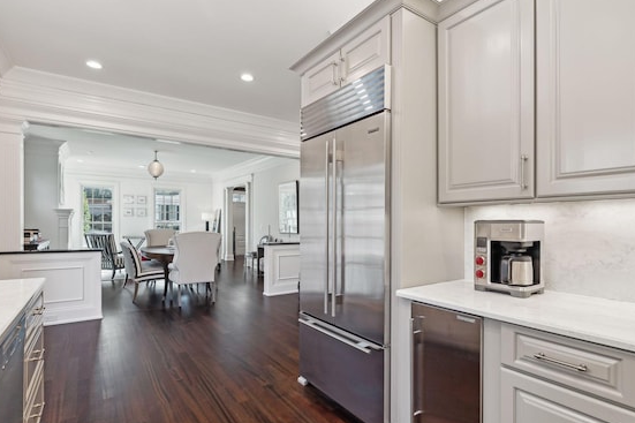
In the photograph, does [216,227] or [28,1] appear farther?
[216,227]

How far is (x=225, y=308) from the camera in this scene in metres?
4.94

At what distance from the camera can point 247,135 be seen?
5353mm

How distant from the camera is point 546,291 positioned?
178cm

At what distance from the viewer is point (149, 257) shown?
238 inches

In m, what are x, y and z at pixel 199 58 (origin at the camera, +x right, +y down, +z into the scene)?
(-1.13, -1.49, 3.53)

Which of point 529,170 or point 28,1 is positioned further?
point 28,1

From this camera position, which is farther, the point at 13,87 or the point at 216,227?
the point at 216,227

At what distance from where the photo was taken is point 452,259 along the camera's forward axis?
6.85 feet

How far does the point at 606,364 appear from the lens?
1084 mm

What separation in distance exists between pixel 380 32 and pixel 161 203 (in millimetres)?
9973

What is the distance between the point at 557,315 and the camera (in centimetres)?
132

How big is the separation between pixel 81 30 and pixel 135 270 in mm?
3448

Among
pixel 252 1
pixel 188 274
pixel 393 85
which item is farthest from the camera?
pixel 188 274

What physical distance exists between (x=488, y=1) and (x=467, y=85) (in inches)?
15.9

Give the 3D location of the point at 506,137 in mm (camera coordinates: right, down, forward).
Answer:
(926, -360, 1682)

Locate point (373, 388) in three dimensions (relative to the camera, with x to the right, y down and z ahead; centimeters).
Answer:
(32, 99, 192)

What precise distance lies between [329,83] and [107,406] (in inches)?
102

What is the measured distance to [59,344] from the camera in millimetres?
3546

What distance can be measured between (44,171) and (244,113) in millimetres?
3565

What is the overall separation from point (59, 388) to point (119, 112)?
10.1ft

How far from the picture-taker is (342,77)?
7.34 ft

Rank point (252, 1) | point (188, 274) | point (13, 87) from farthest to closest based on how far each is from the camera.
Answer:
point (188, 274)
point (13, 87)
point (252, 1)
